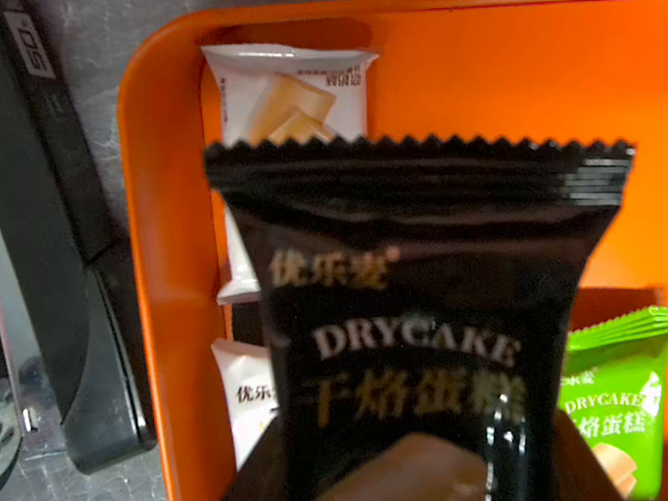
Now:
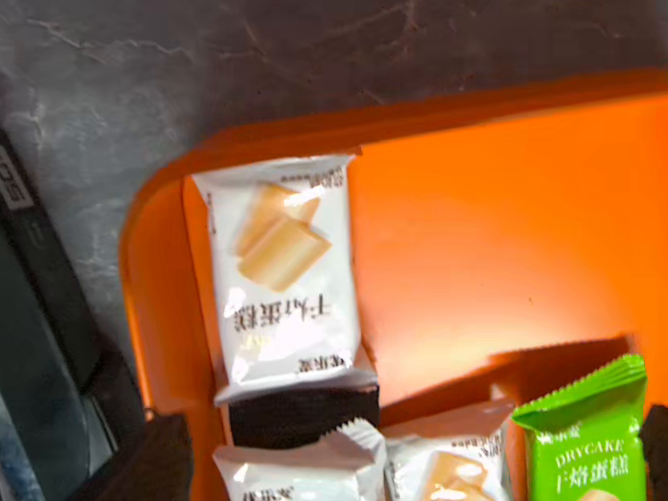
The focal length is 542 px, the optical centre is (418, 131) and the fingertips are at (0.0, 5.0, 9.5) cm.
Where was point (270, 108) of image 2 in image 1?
out of view
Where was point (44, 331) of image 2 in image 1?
[55, 201]
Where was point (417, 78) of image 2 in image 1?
out of view
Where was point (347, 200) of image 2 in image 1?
[364, 101]
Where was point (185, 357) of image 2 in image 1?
[189, 247]
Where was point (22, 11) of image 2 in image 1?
out of view
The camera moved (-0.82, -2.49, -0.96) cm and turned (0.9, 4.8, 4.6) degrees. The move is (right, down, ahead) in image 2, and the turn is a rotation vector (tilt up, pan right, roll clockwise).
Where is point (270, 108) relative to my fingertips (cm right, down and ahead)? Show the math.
In image 1: out of view, so can't triangulate
Estimated depth ≈ 18.3 cm
Right of the camera = (x - centre x) × depth / focal length = (270 - 418) × 18.3 / 542 = -5.0 cm
Down from the camera = (y - centre y) × depth / focal length = (108 - 131) × 18.3 / 542 = -0.8 cm
From the fingertips = (right, down, depth) - fingertips = (-5.0, -0.8, 18.3) - (0.0, 5.0, 9.5) = (-5.0, -5.8, 8.8) cm
Between the fingers? no
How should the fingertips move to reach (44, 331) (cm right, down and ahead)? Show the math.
In image 1: (55, 201)
Lens distortion: small, but non-square pixels can throw off triangulation
Estimated depth ≈ 15.7 cm
Right of the camera ≈ -10.9 cm
Down from the camera ≈ 5.4 cm
From the fingertips = (right, down, depth) - fingertips = (-10.9, 5.4, 15.7) - (0.0, 5.0, 9.5) = (-10.9, 0.4, 6.2) cm
Between the fingers? no
